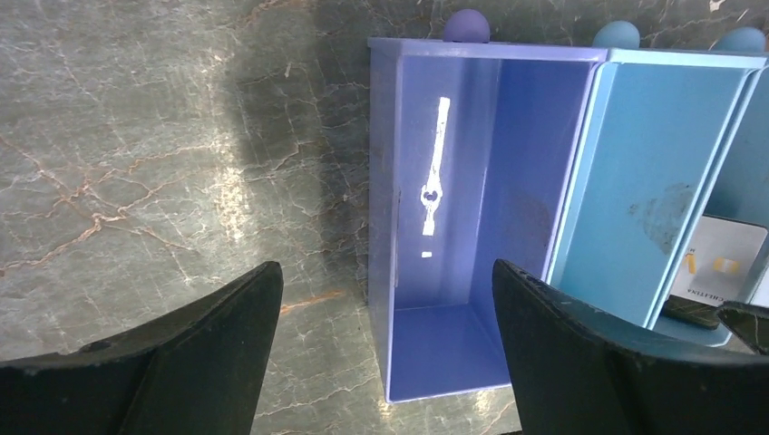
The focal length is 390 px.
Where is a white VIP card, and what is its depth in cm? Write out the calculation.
Location: (727, 240)
Edge pixels: (702, 302), (735, 221)
Span in the image = √((735 - 702)² + (302 - 221)²) = 87 px
Physical span ≈ 5.3 cm
Distance = focal length · physical span / span in the image = 390 · 5.3 / 87 = 23.8 cm
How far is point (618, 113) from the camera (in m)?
0.22
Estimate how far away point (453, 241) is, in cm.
24.8
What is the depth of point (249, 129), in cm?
19.4
